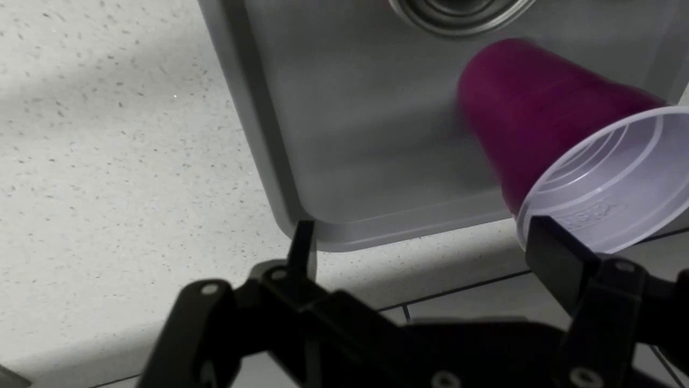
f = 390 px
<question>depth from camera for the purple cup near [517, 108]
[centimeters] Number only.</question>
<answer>19.7</answer>
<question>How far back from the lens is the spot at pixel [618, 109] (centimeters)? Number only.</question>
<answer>15.8</answer>
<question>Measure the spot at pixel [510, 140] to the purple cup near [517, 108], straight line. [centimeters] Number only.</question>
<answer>1.7</answer>
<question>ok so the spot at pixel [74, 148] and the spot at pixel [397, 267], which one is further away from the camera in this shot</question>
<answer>spot at pixel [397, 267]</answer>
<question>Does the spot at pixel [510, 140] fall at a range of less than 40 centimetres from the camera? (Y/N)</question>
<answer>Y.</answer>
